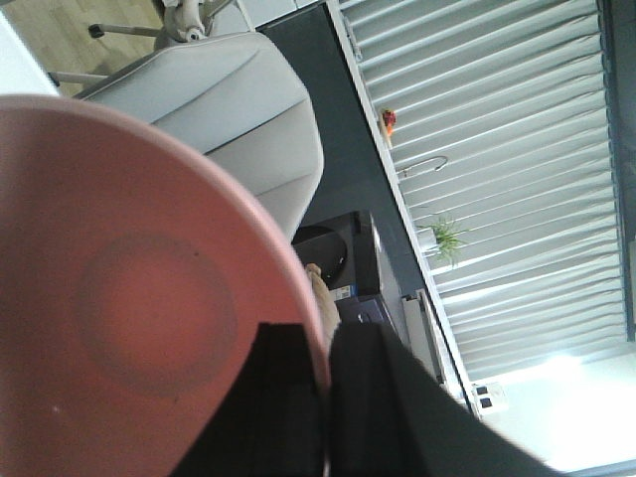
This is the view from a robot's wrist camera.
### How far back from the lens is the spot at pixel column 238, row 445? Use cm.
7.7 cm

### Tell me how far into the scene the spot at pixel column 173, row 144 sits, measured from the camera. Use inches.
4.4 in

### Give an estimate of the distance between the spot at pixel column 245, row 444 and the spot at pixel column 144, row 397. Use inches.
4.0 in

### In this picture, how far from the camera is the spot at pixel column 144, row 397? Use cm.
16.5 cm

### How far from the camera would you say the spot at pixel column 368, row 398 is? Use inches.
3.5 in

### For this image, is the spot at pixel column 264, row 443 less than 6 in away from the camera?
yes

